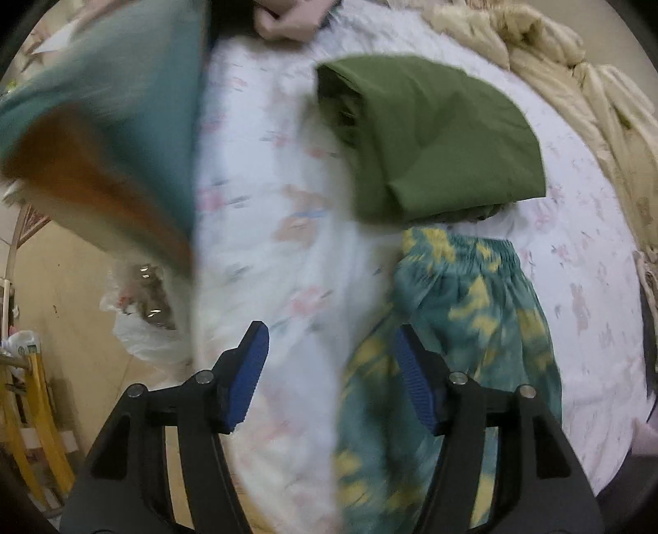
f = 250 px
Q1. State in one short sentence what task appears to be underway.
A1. Clothes on a bed are apparently being folded or sorted with a two-fingered gripper.

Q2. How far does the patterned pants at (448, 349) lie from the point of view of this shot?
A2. 16.4 cm

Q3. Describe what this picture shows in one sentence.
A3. A black gripper with blue fingertip pads is held over a bed with a floral white sheet, where a folded green garment and teal-and-yellow patterned bottoms lie, with a blurry teal fabric item at the left and a crumpled cream cloth at the upper right.

